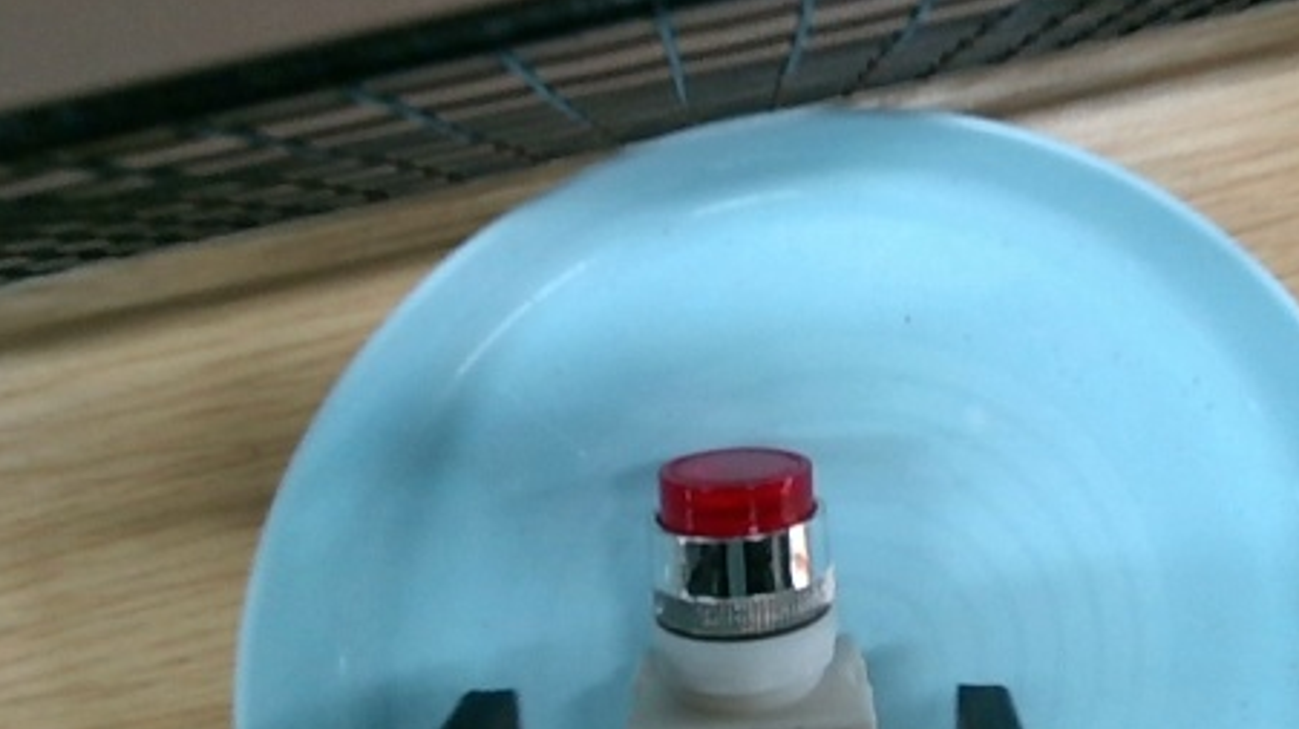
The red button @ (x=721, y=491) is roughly 22 mm across.
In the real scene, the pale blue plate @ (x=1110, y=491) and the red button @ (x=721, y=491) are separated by 71 mm, point to point.
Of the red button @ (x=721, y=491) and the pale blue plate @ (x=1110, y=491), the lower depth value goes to the red button.
